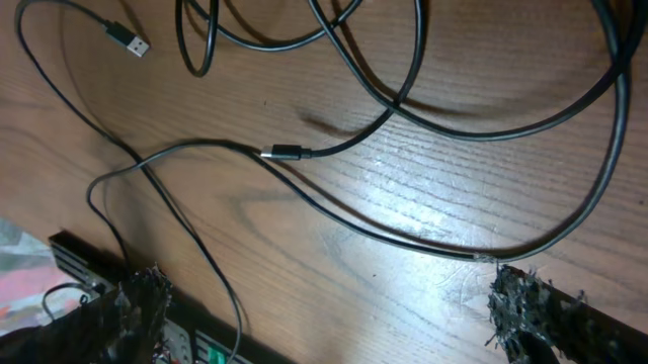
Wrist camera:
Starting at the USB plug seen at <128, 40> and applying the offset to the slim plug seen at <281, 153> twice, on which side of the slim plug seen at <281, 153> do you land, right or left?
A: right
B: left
A
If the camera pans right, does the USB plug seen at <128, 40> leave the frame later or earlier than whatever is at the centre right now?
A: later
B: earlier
B
